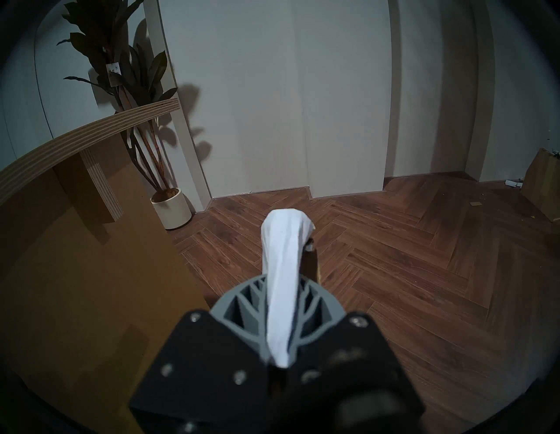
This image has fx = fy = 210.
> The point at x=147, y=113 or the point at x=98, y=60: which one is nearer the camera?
the point at x=147, y=113
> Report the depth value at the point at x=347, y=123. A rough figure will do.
121 cm
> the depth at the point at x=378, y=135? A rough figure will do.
124 cm
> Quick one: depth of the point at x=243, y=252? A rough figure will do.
112 cm
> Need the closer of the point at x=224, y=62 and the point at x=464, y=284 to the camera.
the point at x=464, y=284
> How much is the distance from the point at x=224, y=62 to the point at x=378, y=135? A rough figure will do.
104 cm
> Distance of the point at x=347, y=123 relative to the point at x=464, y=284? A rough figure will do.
101 cm
